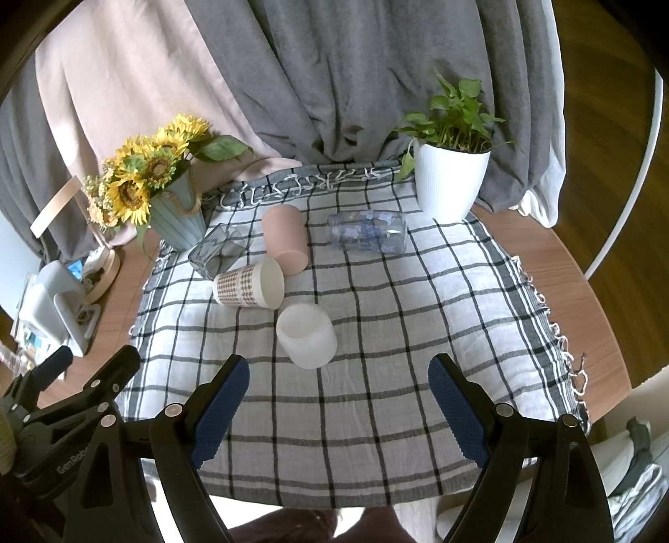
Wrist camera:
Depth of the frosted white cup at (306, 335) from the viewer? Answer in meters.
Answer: 0.270
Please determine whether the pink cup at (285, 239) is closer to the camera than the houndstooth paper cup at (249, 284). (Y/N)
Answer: N.
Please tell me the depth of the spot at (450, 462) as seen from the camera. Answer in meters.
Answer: 0.215
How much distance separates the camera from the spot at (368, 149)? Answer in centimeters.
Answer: 49.6
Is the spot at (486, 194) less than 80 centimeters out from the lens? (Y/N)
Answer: Y.
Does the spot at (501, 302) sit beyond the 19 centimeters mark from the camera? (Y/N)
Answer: Y.
